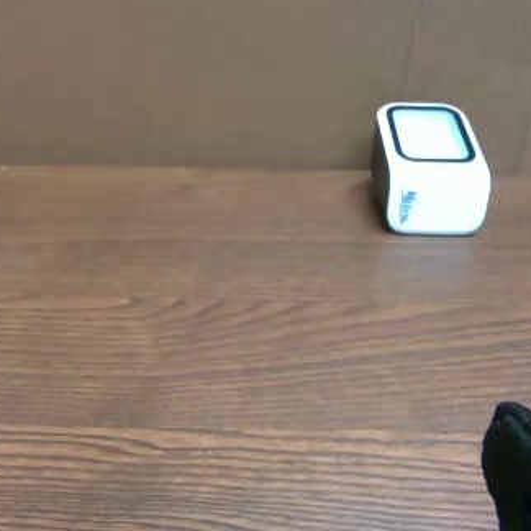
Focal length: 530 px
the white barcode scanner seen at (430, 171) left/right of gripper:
Right.
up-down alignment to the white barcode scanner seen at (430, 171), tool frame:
Down 8.3 centimetres.
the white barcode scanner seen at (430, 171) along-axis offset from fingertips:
38.0 centimetres.
